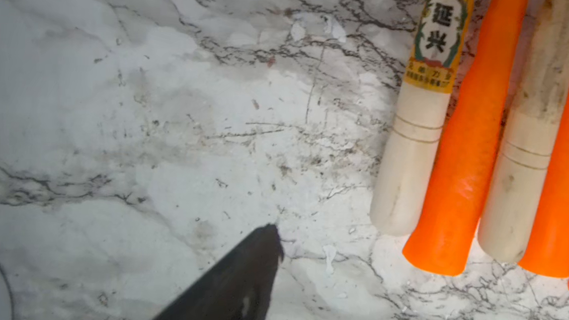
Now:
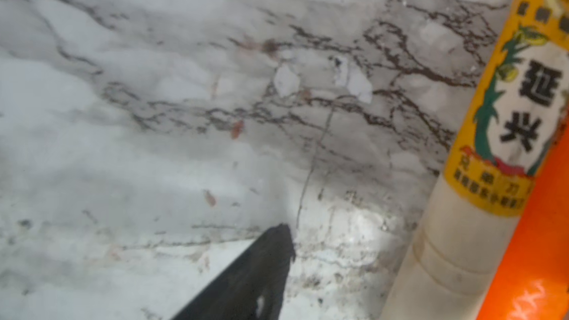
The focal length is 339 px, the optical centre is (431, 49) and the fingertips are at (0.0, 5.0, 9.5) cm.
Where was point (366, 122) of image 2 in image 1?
[343, 54]
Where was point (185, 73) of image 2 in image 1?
[243, 29]
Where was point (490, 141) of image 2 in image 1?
[421, 49]
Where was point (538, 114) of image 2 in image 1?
[443, 31]
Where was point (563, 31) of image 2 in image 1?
out of view
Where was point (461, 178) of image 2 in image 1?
[409, 73]
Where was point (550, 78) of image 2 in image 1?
[446, 10]
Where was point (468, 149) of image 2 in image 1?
[411, 57]
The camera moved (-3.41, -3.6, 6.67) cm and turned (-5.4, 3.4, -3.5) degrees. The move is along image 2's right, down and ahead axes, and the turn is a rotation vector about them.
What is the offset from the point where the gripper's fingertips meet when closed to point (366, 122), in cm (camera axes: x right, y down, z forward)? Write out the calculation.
In image 1: (343, 54)
Lens distortion: small
Corrected for the turn = (343, 54) rotated by (5.4, -3.4, 3.5) degrees = (322, 16)
Shift in y = 16 - 122 = -106 px
Pixels from centre = 16 - 49 = -33 px
Depth = (focal length * move down - pixels from centre * move ahead) / shift = (339 * (-3.6) - (-33) * 6.67) / (-106) = (-1220.4 - (-220.11)) / (-106) = -1000.29 / (-106) = 9.4 cm
Right of the camera = (x - centre x) * depth / focal length = (366 - 431) * 9.4 / 339 = -1.8 cm
Down from the camera = (y - centre y) * depth / focal length = (122 - 49) * 9.4 / 339 = 2.0 cm
From the fingertips = (right, down, depth) - fingertips = (-1.8, 2.0, 9.4) - (0.0, 5.0, 9.5) = (-1.8, -3.0, -0.1) cm
Between the fingers? no
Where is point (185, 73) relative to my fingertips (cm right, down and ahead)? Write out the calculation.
In image 1: (243, 29)
Lens distortion: small
Corrected for the turn = (243, 29) rotated by (5.4, -3.4, 3.5) degrees = (216, -17)
Shift in y = -17 - 73 = -90 px
Pixels from centre = -17 - 49 = -66 px
Depth = (focal length * move down - pixels from centre * move ahead) / shift = (339 * (-3.6) - (-66) * 6.67) / (-90) = (-1220.4 - (-440.22)) / (-90) = -780.18 / (-90) = 8.7 cm
Right of the camera = (x - centre x) * depth / focal length = (185 - 431) * 8.7 / 339 = -6.3 cm
Down from the camera = (y - centre y) * depth / focal length = (73 - 49) * 8.7 / 339 = 0.6 cm
From the fingertips = (right, down, depth) - fingertips = (-6.3, 0.6, 8.7) - (0.0, 5.0, 9.5) = (-6.3, -4.4, -0.8) cm
Between the fingers? no
